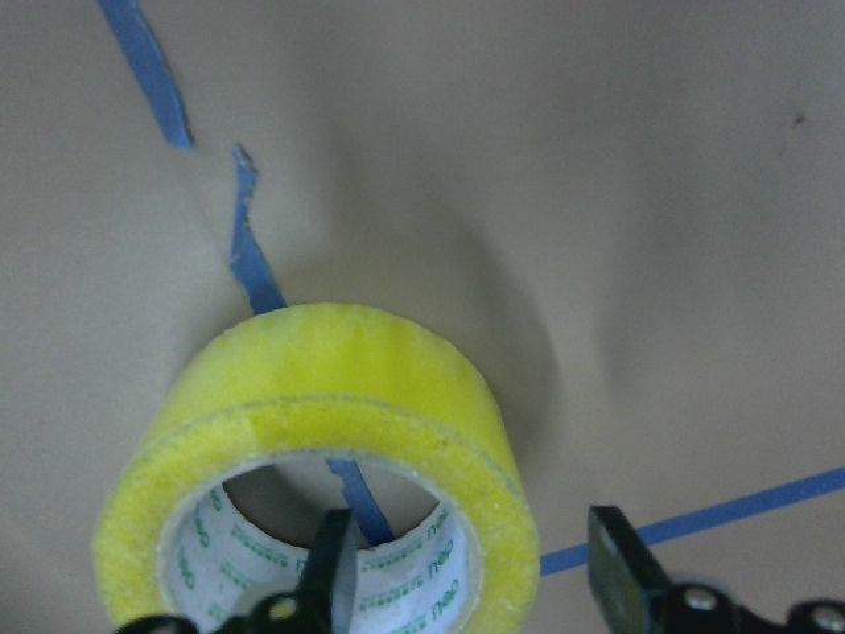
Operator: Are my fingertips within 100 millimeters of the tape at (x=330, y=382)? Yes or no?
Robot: yes
